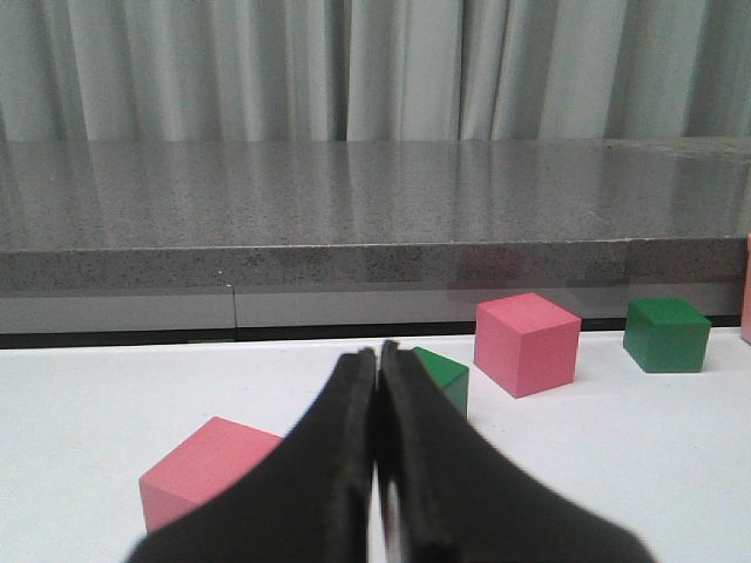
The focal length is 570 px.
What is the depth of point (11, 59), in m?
1.048
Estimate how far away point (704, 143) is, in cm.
109.3
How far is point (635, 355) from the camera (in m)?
0.523
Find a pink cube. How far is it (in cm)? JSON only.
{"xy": [528, 337], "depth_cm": 45.4}
